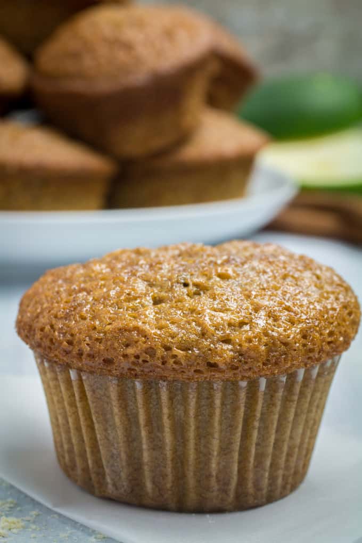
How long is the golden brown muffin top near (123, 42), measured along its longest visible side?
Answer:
Physically, the golden brown muffin top near (123, 42) is about 6.7 cm in length.
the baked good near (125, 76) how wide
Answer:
The width across the baked good near (125, 76) works out to 6.9 cm.
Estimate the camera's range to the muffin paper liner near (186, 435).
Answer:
The camera depth at the muffin paper liner near (186, 435) is 27.7 cm.
